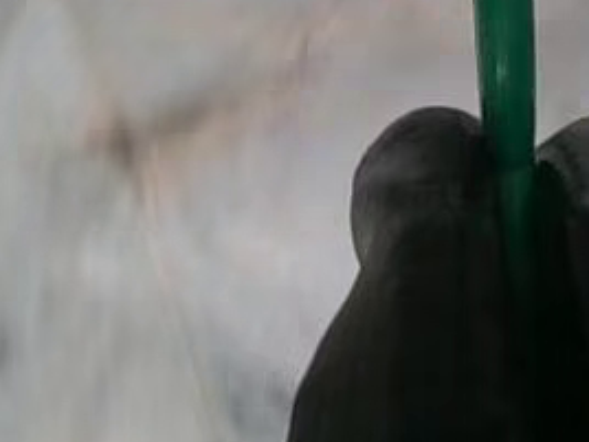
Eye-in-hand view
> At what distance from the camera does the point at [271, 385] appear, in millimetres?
688 mm.
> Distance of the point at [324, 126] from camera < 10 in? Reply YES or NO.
NO.
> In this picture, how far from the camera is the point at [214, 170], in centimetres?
64.4 cm.
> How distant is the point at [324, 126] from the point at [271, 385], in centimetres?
20.6 cm.
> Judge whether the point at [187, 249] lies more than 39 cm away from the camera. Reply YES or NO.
YES.
